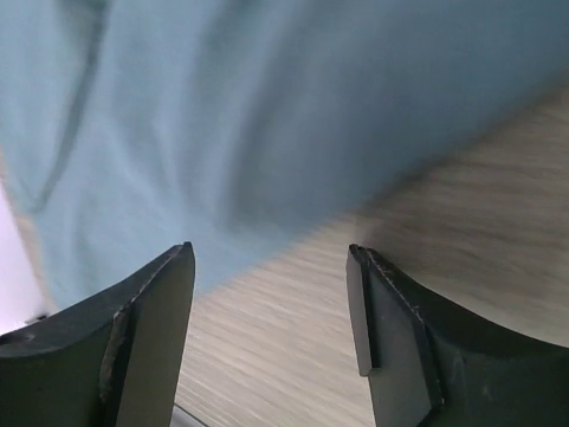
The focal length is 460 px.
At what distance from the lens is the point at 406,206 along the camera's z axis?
0.13 meters

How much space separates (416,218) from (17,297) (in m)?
0.46

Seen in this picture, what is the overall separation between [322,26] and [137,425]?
10.3cm

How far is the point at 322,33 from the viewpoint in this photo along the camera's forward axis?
0.12 metres

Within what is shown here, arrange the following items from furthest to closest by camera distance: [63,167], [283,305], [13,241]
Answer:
[13,241] → [63,167] → [283,305]

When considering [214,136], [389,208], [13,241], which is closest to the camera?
[389,208]

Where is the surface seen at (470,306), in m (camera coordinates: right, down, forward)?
(0.051, 0.026, 0.128)

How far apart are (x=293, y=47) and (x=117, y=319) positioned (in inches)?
3.30

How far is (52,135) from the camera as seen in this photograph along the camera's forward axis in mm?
250

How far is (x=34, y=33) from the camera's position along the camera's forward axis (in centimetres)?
22.4

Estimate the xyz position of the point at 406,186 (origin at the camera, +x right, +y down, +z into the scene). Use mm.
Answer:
(34, -7, 128)

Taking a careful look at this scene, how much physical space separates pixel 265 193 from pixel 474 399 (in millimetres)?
106

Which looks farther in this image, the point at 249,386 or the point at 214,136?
the point at 249,386

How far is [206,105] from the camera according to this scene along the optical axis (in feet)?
0.52

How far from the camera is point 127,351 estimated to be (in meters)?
0.09

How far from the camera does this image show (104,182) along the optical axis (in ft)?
0.76

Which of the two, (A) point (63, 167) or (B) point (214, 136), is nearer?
(B) point (214, 136)

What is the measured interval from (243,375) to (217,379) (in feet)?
0.09

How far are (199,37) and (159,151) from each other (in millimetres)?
56

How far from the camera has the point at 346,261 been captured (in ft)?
0.50

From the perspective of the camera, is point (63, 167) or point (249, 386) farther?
point (63, 167)

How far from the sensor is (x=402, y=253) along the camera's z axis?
0.14 meters

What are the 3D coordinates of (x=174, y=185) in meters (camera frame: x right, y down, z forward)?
(-0.045, -0.012, 0.188)
